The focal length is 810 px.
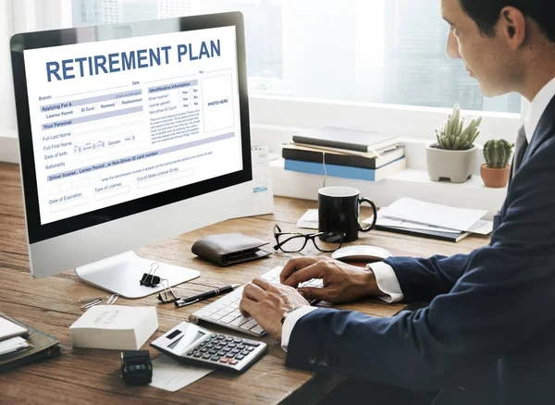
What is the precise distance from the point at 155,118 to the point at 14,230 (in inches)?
23.5

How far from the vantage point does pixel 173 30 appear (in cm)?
166

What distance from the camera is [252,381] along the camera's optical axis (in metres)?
1.23

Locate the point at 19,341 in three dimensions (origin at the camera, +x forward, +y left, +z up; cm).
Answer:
(130, 41, -22)

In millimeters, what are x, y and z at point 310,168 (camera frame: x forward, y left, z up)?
(2268, -91, 94)

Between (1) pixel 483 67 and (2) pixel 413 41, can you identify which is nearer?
(1) pixel 483 67

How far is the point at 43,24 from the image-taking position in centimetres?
293

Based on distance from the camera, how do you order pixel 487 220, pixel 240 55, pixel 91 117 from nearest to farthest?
pixel 91 117
pixel 240 55
pixel 487 220

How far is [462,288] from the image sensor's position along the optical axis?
118 cm

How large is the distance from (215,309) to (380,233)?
2.13ft

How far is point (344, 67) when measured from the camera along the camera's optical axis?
256 centimetres

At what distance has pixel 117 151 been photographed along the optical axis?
5.19 ft

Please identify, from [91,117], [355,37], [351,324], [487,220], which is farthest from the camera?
[355,37]

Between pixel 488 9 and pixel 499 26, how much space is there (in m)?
0.03

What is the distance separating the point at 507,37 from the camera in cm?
124

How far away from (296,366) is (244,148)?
0.69 metres

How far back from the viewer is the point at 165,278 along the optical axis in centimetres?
166

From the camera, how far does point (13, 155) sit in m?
2.75

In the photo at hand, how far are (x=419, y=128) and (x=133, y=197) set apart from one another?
1087 mm

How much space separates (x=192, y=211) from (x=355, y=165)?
618 millimetres

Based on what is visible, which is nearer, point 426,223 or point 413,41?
point 426,223

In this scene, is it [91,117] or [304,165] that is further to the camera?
[304,165]

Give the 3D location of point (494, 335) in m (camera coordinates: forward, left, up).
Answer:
(1.17, -0.31, -0.19)
